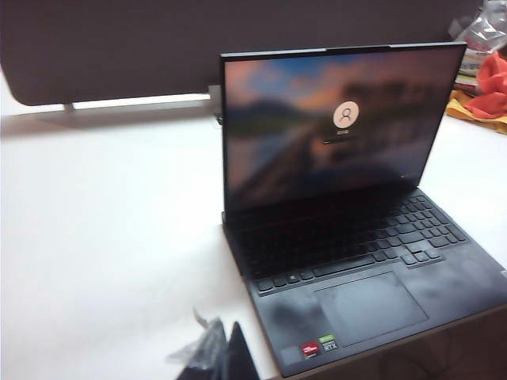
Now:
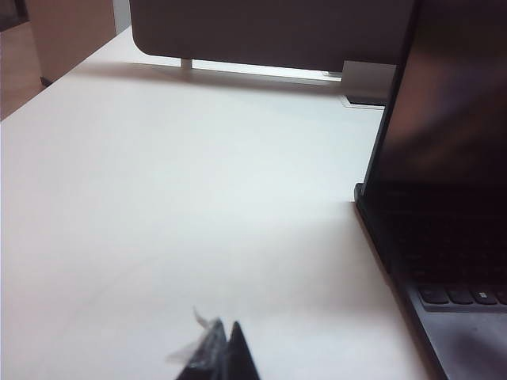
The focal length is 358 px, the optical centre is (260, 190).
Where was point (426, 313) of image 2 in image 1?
[259, 298]
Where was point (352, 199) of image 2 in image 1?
[221, 222]
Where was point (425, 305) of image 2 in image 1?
[259, 293]
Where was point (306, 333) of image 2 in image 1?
[193, 330]
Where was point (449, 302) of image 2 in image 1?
[273, 287]
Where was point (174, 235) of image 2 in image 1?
[96, 286]
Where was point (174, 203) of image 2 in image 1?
[90, 259]
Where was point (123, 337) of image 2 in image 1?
[81, 366]
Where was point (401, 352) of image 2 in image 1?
[248, 324]
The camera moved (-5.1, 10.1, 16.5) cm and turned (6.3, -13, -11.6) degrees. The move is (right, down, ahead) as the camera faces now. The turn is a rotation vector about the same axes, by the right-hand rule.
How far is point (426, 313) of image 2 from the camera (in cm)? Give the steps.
In image 1: (259, 298)
Lens distortion: small
With the camera's turn undone = (259, 298) rotated by (-6.3, 13, 11.6) degrees = (315, 351)
Parallax in x = 315 - 426 = -111 px
Pixels from centre = 315 - 260 = 55 px
Depth = (focal length * move right - pixels from centre * move ahead) / parallax = (358 * (-5.1) - 55 * 16.5) / (-111) = (-1825.8 - 907.5) / (-111) = -2733.3 / (-111) = 24.6 cm
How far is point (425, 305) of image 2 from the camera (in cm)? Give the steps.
In image 1: (259, 293)
Lens distortion: small
With the camera's turn undone = (259, 293) rotated by (-6.3, 13, 11.6) degrees = (316, 346)
Parallax in x = 316 - 425 = -109 px
Pixels from centre = 316 - 260 = 56 px
Depth = (focal length * move right - pixels from centre * move ahead) / parallax = (358 * (-5.1) - 56 * 16.5) / (-109) = (-1825.8 - 924) / (-109) = -2749.8 / (-109) = 25.2 cm
